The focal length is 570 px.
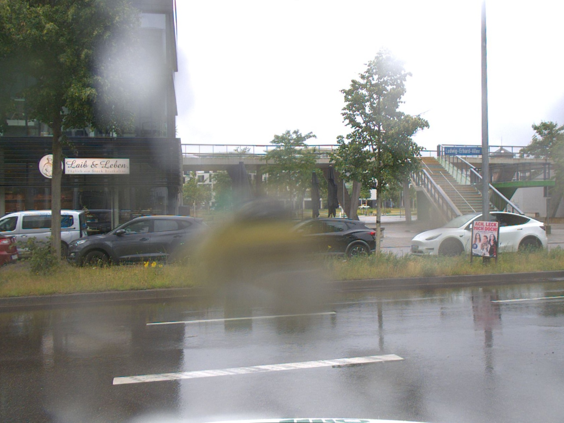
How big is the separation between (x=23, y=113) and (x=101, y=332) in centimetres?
519

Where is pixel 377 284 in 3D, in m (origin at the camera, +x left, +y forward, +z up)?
(-2.15, 12.73, -1.56)

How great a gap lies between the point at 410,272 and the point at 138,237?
8.24 m

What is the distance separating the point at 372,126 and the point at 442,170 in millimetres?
35114

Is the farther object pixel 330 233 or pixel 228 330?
pixel 330 233

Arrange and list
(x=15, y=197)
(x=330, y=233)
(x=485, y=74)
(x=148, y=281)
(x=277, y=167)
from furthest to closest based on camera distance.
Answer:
(x=277, y=167) → (x=15, y=197) → (x=330, y=233) → (x=485, y=74) → (x=148, y=281)

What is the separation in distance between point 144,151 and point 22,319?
17465mm

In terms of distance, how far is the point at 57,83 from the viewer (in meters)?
13.4

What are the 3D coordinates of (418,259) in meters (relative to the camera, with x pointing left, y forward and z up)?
(-3.84, 15.88, -1.30)

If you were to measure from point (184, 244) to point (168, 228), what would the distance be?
68 cm

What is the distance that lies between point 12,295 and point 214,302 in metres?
3.94

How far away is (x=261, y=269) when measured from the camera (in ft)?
44.4

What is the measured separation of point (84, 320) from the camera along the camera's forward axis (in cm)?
1170

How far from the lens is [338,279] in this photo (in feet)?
42.0

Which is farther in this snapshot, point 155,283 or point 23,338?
point 23,338

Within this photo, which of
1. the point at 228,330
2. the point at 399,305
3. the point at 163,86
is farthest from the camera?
the point at 163,86

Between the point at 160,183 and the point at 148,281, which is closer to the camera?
the point at 148,281

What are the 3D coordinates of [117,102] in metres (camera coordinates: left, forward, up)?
(3.88, 13.54, 2.47)

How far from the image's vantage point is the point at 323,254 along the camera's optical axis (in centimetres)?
1559

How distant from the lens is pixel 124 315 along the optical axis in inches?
513

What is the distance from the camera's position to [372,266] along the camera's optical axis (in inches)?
581

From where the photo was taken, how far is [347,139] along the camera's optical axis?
1620 centimetres

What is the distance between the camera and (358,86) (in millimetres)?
16193
